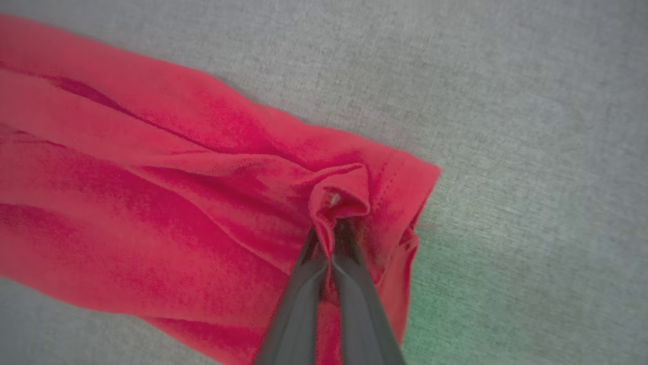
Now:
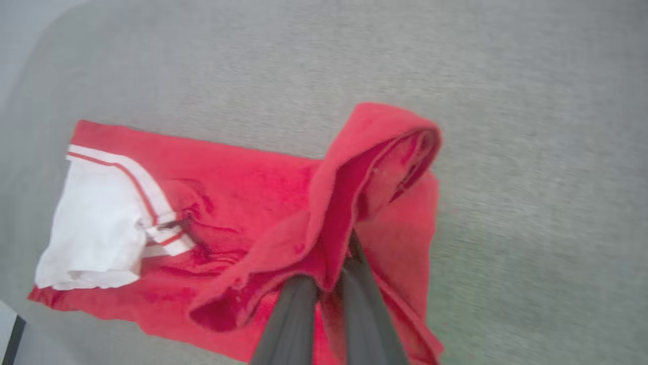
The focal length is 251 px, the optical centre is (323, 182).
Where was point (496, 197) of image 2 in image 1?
[540, 147]
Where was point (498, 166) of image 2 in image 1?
[546, 106]
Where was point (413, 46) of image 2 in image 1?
out of view
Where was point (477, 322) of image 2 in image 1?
[495, 308]
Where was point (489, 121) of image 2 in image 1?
[540, 44]
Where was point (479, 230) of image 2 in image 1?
[513, 189]
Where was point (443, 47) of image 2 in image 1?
out of view
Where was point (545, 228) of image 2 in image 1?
[592, 193]
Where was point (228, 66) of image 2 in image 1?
out of view
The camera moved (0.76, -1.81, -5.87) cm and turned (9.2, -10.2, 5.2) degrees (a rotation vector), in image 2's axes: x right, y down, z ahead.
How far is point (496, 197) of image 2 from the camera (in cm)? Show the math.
Match in image 1: (540, 147)
Lens distortion: small
Without the rotation = (540, 147) rotated by (-9.2, 10.2, -5.2) degrees = (625, 159)
Shift in x = 625 - 496 = 129 px
Pixels from centre = 625 - 323 = 302 px
Depth = (focal length · move right - pixels from centre · move ahead) / shift = (251 · 0.76 - 302 · (-5.87)) / 129 = (190.76 - (-1772.74)) / 129 = 1963.5 / 129 = 15.2 cm
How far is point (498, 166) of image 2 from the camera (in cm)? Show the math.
Match in image 1: (546, 106)
Lens distortion: too large to triangulate
Depth ≈ 15.4 cm
